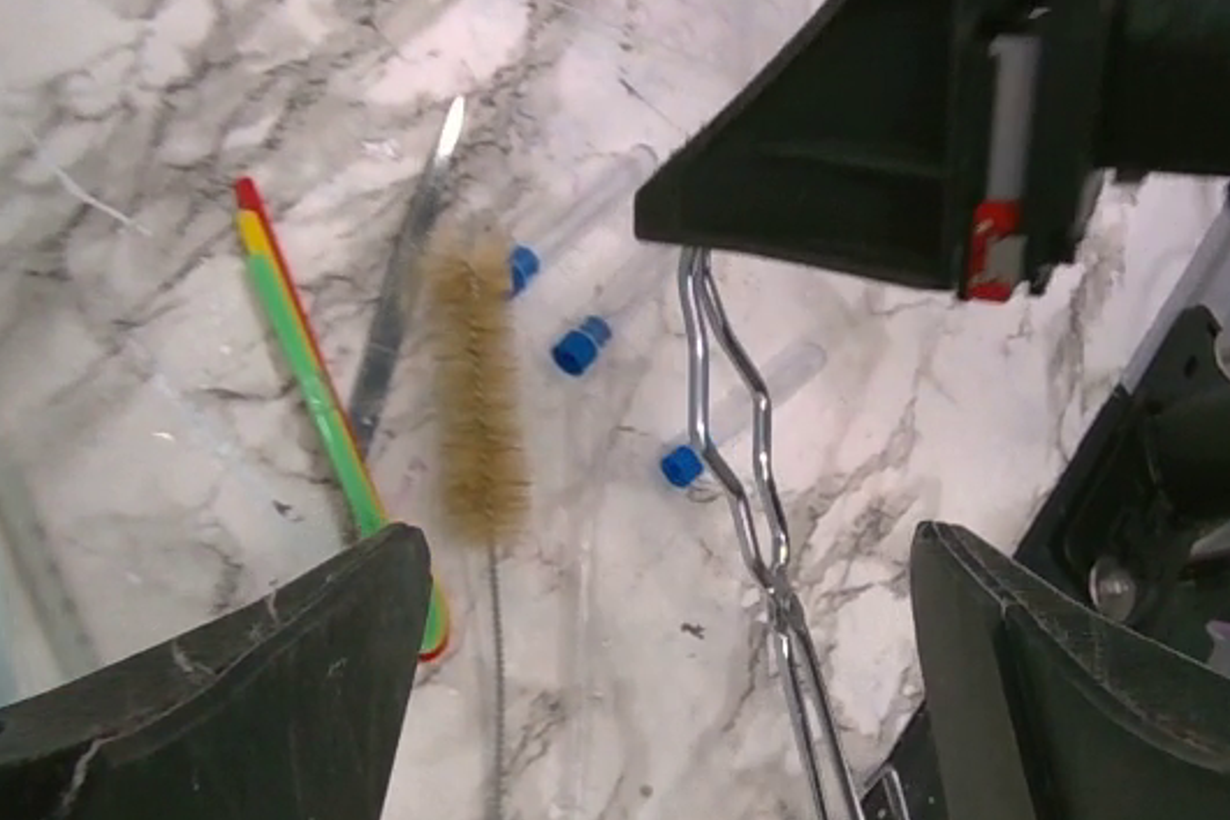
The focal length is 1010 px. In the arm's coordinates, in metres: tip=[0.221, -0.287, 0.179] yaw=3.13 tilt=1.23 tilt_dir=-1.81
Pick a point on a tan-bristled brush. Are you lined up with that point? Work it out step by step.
Tan-bristled brush: at (485, 476)
Going straight down, the gripper lands at: (370, 628)
Gap right in the image ≈ 0.023 m
Gap up in the image ≈ 0.043 m
Image right, in the arm's axes = (cos(yaw), sin(yaw)) = (cos(3.13), sin(3.13)) = (-1.000, 0.012)
Image up, in the arm's axes = (-sin(yaw), cos(yaw)) = (-0.012, -1.000)
Move = gap right × image right + gap up × image up = 0.023 × (-1.000, 0.012) + 0.043 × (-0.012, -1.000) = (-0.024, -0.043) m
New position = tip + move = (0.221, -0.287) + (-0.024, -0.043) = (0.197, -0.330) m
Distance to move = √((-0.024)² + (-0.043)²) = 0.049 m
Lined up (within 0.02 m)? 0.049 ≥ 0.02, so no
